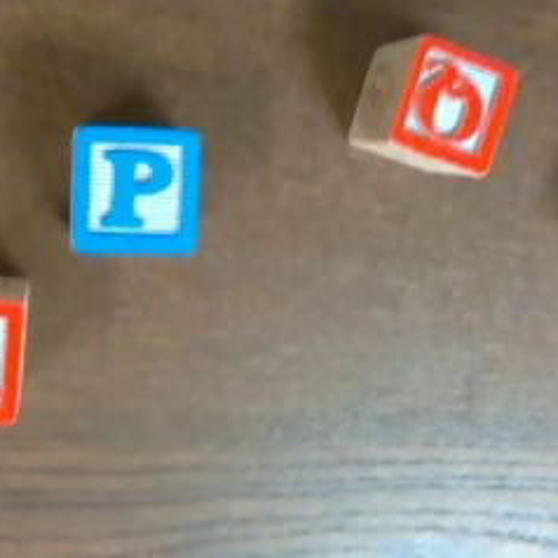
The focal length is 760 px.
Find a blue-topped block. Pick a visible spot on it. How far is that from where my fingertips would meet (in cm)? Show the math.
Where the fingertips would meet: pixel (221, 482), depth ≈ 9.5 cm
Blue-topped block: pixel (137, 162), depth ≈ 18.5 cm
Ahead = object depth − fingertip depth = 18.5 − 9.5 = 9.0 cm
Right of the fingertips ≈ -2.1 cm
Down from the fingertips ≈ -4.6 cm
Straight-line distance = √(ahead² + right² + down²) = √(9.0² + (-2.1)² + (-4.6)²) = 10.3 cm
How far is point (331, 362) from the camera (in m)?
0.233
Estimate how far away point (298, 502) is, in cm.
23.5
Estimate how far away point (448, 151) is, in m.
0.201
